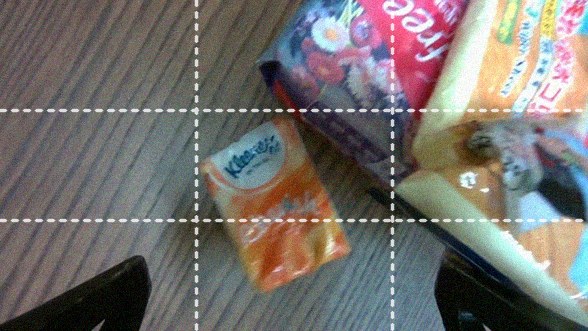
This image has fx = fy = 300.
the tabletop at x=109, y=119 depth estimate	163 mm
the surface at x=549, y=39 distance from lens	109 mm
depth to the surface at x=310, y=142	177 mm
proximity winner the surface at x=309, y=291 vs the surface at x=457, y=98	the surface at x=457, y=98
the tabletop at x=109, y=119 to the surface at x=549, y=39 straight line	204 mm
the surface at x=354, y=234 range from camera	181 mm
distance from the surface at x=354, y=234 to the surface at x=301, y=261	47 mm
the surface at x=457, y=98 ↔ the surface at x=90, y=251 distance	192 mm
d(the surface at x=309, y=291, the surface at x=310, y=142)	89 mm
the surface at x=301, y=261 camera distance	148 mm
